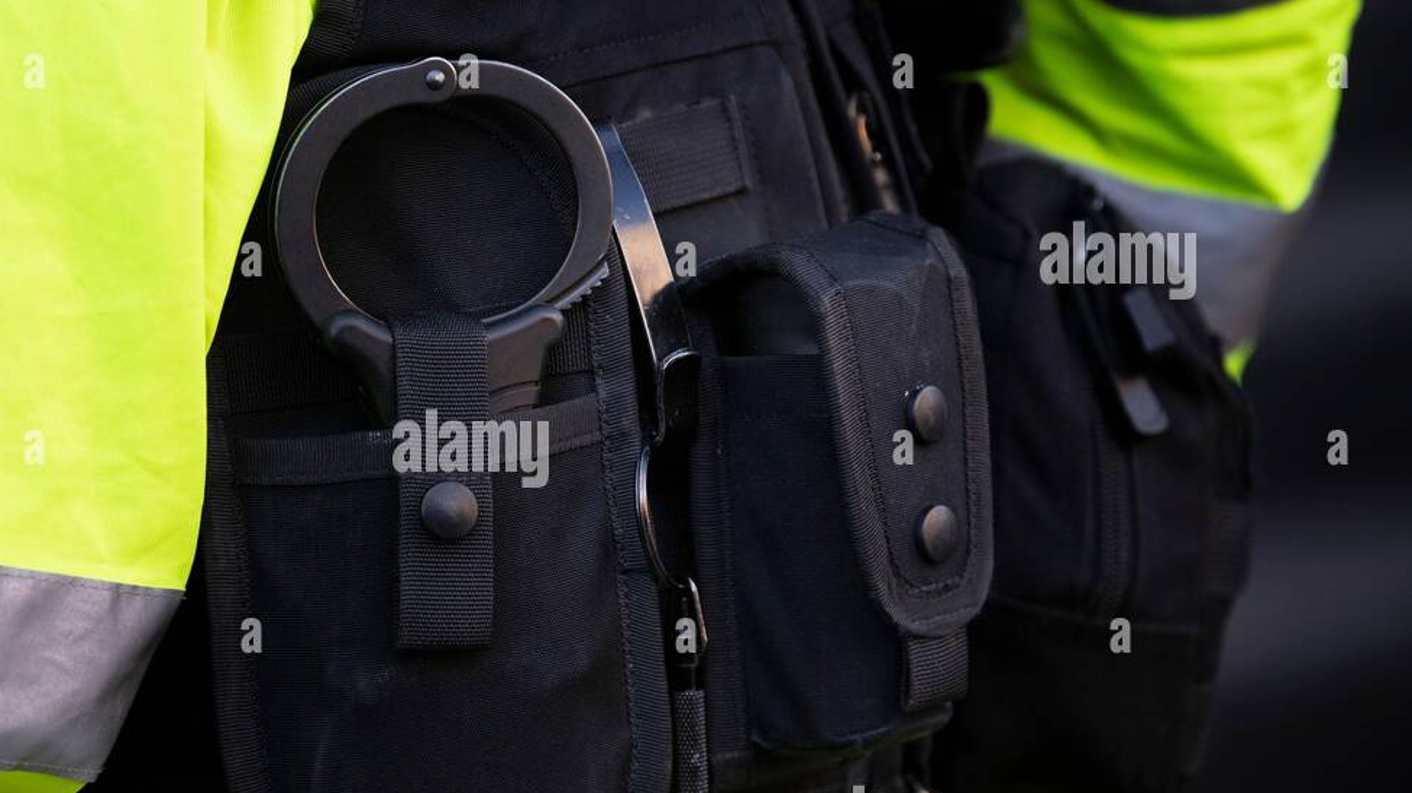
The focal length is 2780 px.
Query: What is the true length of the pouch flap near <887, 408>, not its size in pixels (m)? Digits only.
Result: 0.107
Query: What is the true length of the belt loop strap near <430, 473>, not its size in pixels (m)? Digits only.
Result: 0.073
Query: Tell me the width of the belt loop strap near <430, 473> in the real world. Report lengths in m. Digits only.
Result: 0.020
